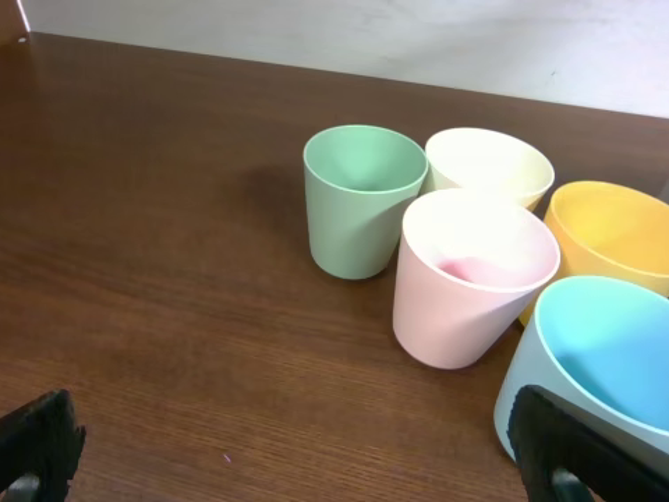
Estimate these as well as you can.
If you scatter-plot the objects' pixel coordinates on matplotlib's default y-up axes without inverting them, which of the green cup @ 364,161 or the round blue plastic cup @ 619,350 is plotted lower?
the green cup
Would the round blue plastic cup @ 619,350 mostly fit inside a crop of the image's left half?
no
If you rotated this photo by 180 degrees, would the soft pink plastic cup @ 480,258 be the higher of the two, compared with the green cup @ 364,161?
yes
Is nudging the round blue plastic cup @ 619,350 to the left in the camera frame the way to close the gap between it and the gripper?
yes
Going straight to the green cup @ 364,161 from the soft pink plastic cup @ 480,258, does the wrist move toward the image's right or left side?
left
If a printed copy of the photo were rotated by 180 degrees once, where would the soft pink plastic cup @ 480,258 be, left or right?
left
